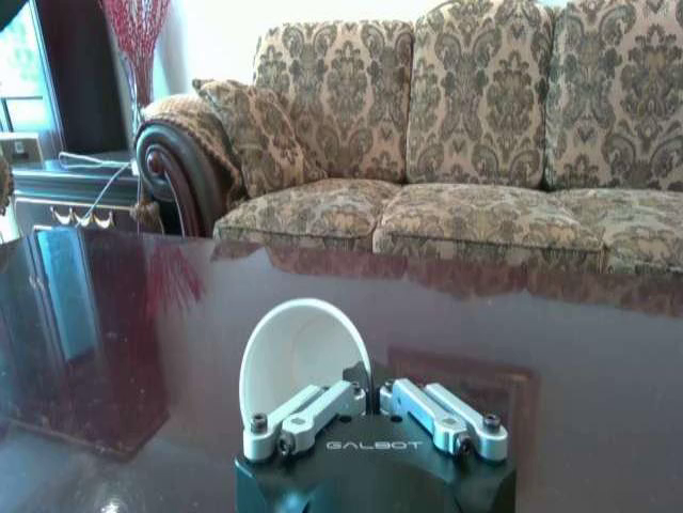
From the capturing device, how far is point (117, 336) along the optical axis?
0.387m

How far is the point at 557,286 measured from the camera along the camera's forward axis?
46.6 cm

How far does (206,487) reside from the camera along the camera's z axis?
0.220m

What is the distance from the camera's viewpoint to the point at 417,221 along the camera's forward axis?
96.0cm

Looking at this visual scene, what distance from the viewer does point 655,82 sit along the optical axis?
3.850ft

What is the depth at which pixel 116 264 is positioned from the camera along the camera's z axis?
1.890 feet

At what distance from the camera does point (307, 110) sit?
1553 mm

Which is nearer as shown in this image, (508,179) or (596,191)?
(596,191)

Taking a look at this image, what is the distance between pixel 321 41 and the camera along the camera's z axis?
1533mm

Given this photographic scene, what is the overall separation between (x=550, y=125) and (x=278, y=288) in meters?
1.258

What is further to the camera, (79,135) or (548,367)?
(79,135)

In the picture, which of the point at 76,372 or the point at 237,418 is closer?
the point at 237,418

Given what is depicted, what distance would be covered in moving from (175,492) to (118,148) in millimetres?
2529

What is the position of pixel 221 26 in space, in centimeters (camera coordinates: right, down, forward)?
(-68.9, -99.9, 194.0)

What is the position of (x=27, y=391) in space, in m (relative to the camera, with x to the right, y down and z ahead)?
(-0.286, 0.087, 0.312)

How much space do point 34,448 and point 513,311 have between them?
468 millimetres

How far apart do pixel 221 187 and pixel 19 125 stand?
1.723 m

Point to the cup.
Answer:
[302, 354]
